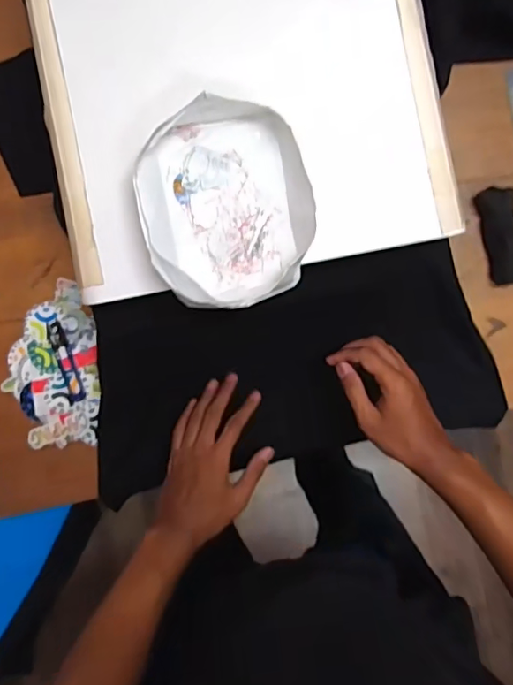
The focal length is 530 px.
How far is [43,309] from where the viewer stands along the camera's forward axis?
27.02 inches

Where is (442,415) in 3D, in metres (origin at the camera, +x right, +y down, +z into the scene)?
(0.248, 0.094, 0.736)

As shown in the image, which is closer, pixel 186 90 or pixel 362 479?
pixel 186 90

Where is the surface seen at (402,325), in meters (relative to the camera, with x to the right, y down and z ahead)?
(0.190, -0.025, 0.705)

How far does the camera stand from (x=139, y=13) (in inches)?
20.03

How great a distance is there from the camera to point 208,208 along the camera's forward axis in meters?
0.52

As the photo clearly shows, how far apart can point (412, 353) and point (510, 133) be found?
1.066 ft

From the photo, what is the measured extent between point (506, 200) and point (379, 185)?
238 mm

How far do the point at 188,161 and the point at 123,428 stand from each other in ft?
1.18

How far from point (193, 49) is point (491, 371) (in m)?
0.53

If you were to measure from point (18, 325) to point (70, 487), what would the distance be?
215mm

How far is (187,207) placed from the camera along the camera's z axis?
52.0cm

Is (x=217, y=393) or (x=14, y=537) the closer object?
(x=217, y=393)

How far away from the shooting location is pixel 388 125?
532 mm

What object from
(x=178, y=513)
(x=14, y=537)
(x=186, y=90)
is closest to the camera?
(x=186, y=90)

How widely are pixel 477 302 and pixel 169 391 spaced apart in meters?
0.43

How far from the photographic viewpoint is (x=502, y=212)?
2.234 ft

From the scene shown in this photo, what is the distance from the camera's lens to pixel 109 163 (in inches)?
20.49

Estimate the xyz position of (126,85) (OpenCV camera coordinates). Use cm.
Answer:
(-13.3, -26.3, 51.4)

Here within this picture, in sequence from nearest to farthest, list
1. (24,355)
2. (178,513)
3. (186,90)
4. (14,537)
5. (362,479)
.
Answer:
(186,90)
(178,513)
(24,355)
(14,537)
(362,479)

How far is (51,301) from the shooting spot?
2.256ft

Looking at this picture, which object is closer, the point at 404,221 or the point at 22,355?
the point at 404,221

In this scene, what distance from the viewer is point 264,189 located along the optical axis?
52.2cm
